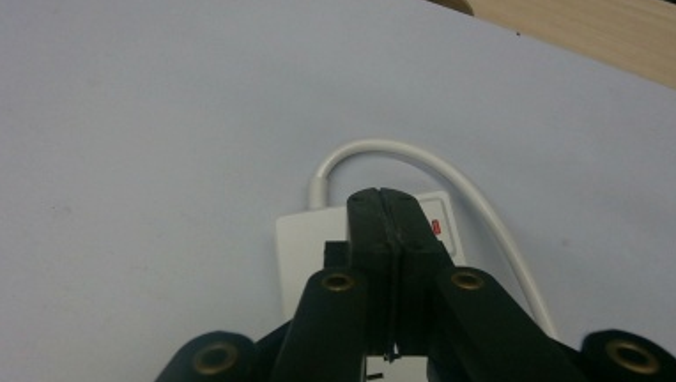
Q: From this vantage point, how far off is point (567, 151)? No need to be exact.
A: About 214 mm from the camera.
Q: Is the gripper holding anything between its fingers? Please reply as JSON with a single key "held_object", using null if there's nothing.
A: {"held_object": null}
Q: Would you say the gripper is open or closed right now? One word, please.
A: Closed
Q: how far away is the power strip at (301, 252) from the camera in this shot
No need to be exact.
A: It's about 173 mm away.
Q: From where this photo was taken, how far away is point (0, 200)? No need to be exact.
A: About 207 mm.
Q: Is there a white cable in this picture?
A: Yes, there is.
